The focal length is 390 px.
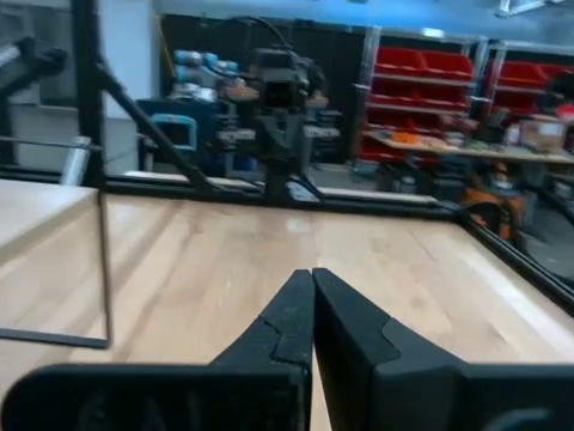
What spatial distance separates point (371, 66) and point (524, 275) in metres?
4.361

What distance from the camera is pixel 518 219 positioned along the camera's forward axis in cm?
299.9

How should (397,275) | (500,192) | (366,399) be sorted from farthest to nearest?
(500,192) → (397,275) → (366,399)

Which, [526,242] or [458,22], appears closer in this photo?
[526,242]

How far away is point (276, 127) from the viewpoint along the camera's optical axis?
21.17 inches

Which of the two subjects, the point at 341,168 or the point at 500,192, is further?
the point at 341,168

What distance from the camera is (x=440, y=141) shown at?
128.09 inches

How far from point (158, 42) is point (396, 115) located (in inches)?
117.00

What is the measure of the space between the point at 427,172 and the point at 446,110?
1873 millimetres

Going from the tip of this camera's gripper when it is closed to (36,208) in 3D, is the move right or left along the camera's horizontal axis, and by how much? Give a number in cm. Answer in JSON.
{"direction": "left", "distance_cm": 16.4}

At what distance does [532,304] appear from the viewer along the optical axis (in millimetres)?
495

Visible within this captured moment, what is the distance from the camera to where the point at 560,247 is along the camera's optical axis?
316.9cm

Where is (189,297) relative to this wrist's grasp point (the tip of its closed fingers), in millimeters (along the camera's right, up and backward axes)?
(-115, -73, -320)

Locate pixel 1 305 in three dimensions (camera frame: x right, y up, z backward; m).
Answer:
(-0.288, -0.091, -0.375)

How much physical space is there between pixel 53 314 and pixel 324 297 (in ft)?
1.253

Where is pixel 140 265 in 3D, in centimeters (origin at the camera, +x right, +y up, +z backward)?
(-18.7, -6.3, -48.6)

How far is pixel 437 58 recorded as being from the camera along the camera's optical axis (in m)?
4.424

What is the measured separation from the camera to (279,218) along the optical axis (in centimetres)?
70.4

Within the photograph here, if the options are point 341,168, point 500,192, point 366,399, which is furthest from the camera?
point 341,168

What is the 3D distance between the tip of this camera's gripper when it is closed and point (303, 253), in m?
0.466

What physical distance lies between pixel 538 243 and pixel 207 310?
352.5 centimetres

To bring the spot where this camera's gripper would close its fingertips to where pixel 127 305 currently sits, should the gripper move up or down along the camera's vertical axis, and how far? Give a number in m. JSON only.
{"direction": "down", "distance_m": 0.076}

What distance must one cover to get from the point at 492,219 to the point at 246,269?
53.0cm

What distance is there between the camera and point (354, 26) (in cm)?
442.8

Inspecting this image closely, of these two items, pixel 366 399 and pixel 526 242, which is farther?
pixel 526 242

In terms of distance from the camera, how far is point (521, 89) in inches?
176.58

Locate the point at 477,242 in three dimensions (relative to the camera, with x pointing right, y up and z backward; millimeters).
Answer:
(332, -47, -690)
